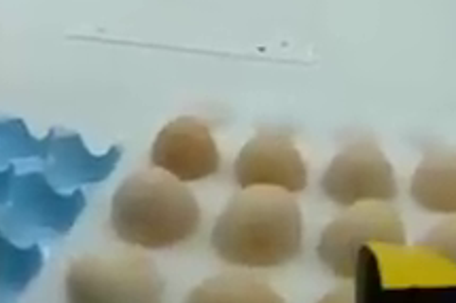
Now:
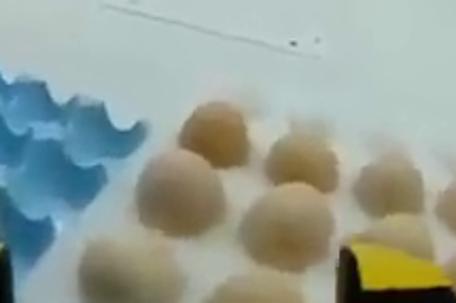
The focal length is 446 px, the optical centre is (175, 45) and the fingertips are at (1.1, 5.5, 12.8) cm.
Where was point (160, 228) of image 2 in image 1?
[138, 241]
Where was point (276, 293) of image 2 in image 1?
[248, 289]
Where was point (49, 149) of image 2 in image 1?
[33, 182]
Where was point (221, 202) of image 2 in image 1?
[194, 210]
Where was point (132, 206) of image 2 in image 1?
[110, 223]
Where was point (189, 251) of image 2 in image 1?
[166, 258]
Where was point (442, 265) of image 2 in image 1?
[417, 245]
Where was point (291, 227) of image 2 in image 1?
[261, 226]
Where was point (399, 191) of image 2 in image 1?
[368, 178]
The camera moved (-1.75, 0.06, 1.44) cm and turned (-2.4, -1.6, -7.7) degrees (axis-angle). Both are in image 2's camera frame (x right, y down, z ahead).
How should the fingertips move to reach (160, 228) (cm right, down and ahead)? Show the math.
In image 1: (138, 241)
Lens distortion: too large to triangulate
Depth by eye ~ 19.0 cm
Right of the camera ~ -0.7 cm
Down from the camera ~ 8.3 cm
Offset = (right, down, depth) - fingertips = (-0.7, 8.3, 19.0) - (1.1, 5.5, 12.8) = (-1.8, 2.8, 6.2) cm
Would closing now pinch that exact spot? no
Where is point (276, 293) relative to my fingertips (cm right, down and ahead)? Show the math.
In image 1: (248, 289)
Lens distortion: too large to triangulate
Depth by eye ~ 14.3 cm
Right of the camera ~ 3.7 cm
Down from the camera ~ 9.1 cm
Offset = (right, down, depth) - fingertips = (3.7, 9.1, 14.3) - (1.1, 5.5, 12.8) = (2.6, 3.6, 1.5) cm
Would closing now pinch that exact spot? no
